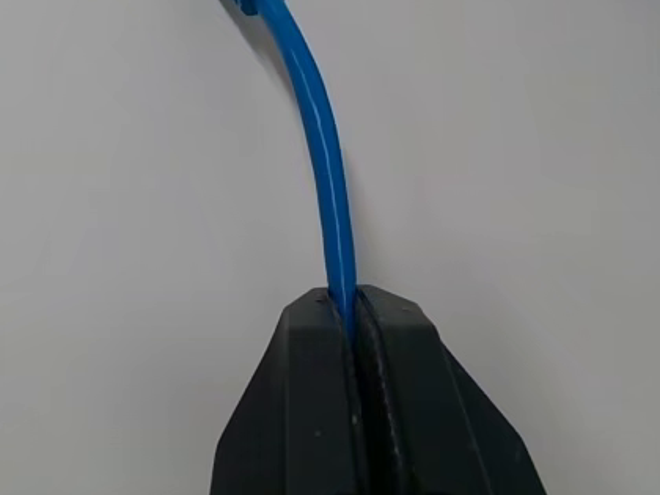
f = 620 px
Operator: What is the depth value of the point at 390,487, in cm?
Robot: 6.4 cm
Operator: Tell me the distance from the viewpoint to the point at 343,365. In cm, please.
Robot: 7.3 cm
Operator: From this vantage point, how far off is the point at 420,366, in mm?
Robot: 72 mm
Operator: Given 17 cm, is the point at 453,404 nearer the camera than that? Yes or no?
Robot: yes
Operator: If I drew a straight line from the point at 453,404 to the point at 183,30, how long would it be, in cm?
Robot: 9.9 cm
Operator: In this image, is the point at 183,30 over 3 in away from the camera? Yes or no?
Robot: yes
